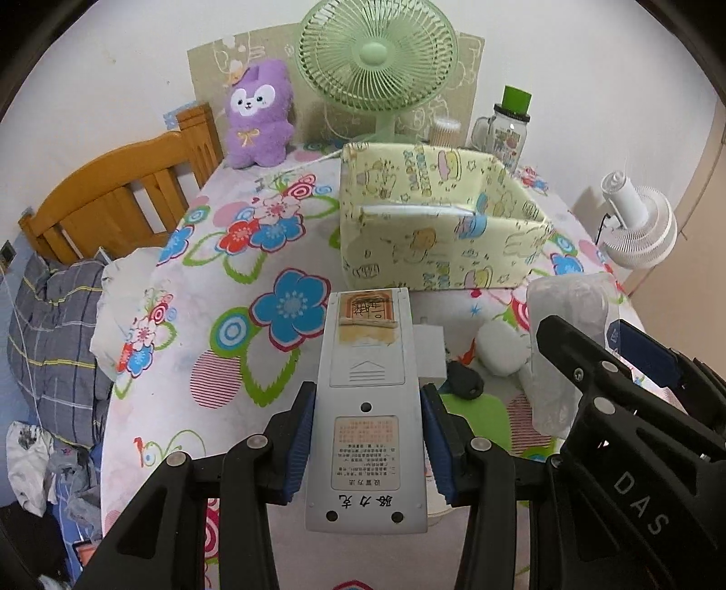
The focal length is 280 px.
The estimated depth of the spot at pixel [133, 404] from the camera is 0.202 m.
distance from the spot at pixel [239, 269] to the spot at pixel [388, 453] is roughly 0.279 m
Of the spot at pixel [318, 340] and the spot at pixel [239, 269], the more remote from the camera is the spot at pixel [239, 269].
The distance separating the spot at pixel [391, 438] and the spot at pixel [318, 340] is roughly 0.165 m.
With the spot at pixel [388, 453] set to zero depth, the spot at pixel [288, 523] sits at 0.070 m.
